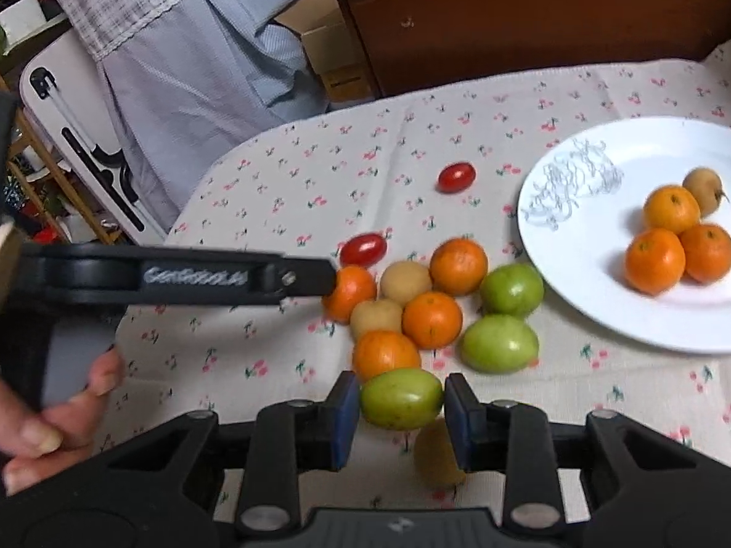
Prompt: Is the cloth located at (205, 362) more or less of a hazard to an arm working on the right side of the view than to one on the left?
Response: Less

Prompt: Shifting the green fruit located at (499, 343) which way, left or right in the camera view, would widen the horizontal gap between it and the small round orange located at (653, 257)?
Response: Left

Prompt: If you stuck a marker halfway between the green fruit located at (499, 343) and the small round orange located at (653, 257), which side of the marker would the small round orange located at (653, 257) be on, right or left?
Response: Right

